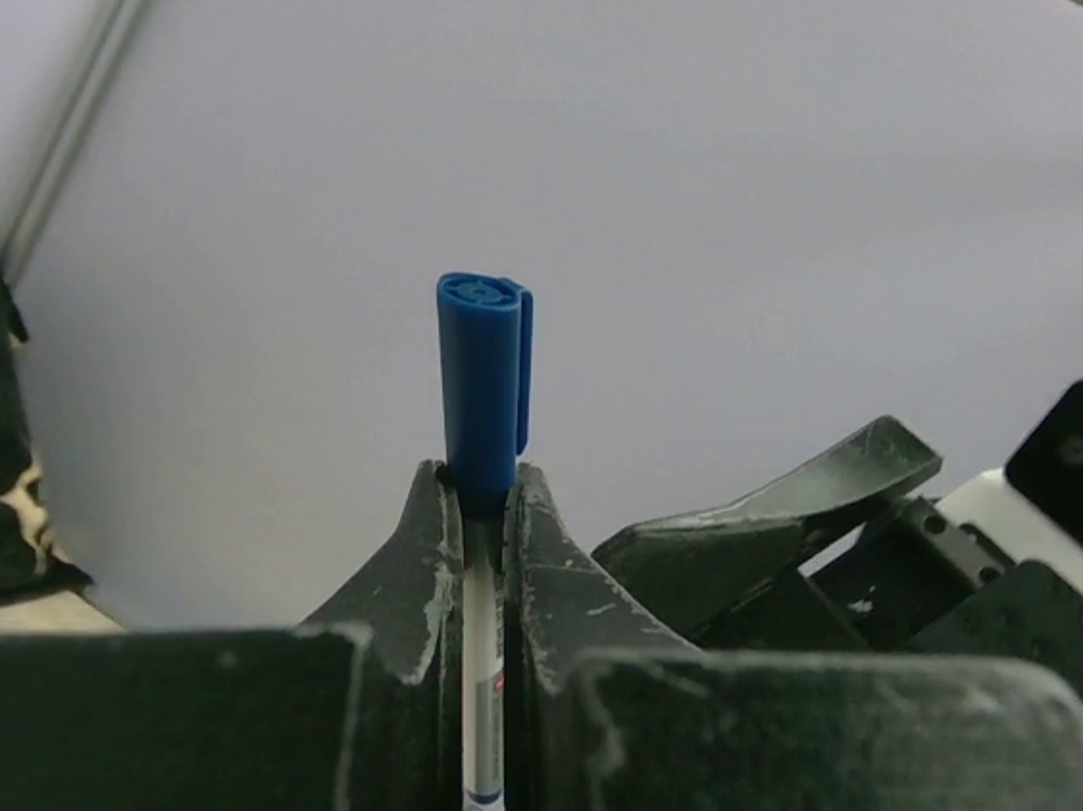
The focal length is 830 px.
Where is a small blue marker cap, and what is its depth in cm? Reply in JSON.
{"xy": [483, 304], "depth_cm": 11.5}
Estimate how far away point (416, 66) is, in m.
0.803
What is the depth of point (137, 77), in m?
0.860
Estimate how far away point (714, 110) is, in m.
0.754
